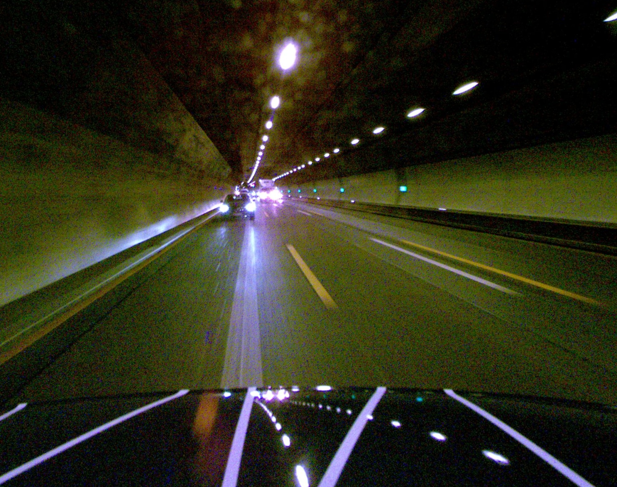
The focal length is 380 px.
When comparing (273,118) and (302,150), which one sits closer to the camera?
(273,118)

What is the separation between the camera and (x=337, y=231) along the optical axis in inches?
592

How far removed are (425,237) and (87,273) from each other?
392 inches

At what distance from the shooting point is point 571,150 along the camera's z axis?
1549cm

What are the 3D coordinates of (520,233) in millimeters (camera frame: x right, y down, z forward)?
(5540, -356, 11289)

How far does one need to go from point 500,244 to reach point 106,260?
10.1m

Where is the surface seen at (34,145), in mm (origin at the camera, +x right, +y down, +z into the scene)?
(-4692, -1638, 5792)

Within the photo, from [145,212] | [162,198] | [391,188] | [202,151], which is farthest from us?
[391,188]

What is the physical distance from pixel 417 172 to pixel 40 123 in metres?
26.1

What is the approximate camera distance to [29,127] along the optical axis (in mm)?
5520

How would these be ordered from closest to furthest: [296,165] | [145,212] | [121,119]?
[121,119] → [145,212] → [296,165]

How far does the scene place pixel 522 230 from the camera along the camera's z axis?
11156mm

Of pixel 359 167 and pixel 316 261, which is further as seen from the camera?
pixel 359 167

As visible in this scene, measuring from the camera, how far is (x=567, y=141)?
50.9 ft

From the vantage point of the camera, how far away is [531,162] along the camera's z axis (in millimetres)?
17691

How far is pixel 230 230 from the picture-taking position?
53.7ft

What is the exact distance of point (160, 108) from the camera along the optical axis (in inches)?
440

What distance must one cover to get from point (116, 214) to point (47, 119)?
4.17 m

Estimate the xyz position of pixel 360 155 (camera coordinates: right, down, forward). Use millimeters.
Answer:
(4713, -8627, 37590)

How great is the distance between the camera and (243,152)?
3278cm

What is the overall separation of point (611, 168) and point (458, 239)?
639 cm

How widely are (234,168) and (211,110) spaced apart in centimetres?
4064

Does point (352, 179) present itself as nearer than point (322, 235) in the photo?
No
